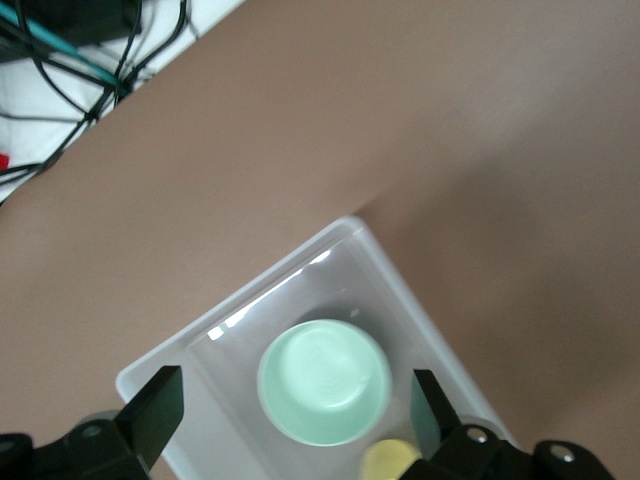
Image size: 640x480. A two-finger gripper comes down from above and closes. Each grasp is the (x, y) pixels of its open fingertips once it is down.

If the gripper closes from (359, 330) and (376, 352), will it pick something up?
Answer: No

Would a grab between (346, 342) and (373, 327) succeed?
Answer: Yes

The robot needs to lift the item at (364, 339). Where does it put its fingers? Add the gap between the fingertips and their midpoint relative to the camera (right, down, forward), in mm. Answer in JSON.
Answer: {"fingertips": [[351, 346], [371, 323]], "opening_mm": 32, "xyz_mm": [39, 93, 396]}

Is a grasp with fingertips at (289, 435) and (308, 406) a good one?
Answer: Yes

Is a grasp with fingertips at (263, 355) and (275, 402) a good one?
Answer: No

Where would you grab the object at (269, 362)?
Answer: [[300, 444], [305, 400]]

